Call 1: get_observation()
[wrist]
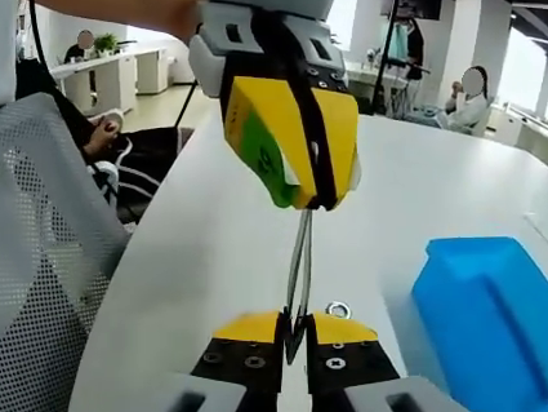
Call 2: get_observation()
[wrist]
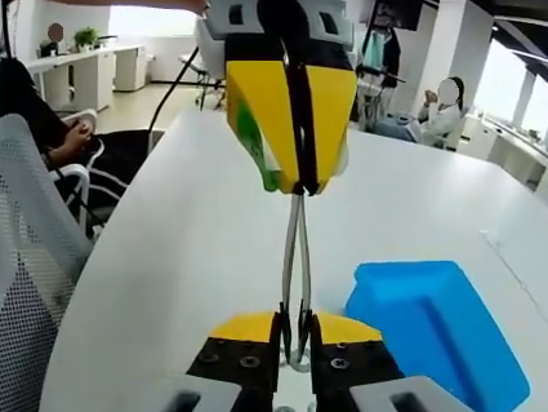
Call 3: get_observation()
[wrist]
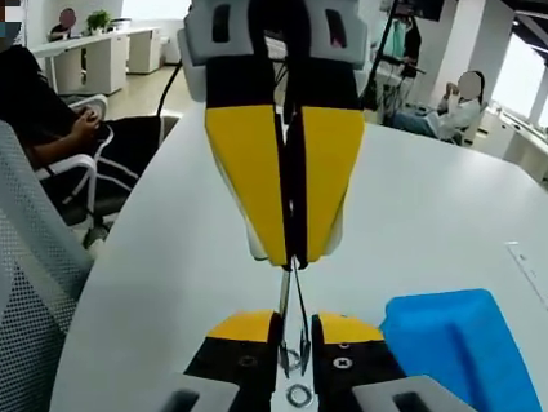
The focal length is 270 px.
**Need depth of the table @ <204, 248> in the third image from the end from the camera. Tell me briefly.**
The camera is 9.2 inches from the table @ <204, 248> in the third image from the end.

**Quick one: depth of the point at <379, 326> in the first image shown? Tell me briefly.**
Looks like 7.1 inches.

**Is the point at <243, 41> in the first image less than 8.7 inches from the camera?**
Yes

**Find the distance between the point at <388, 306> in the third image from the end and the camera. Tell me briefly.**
Looks like 7.7 inches.

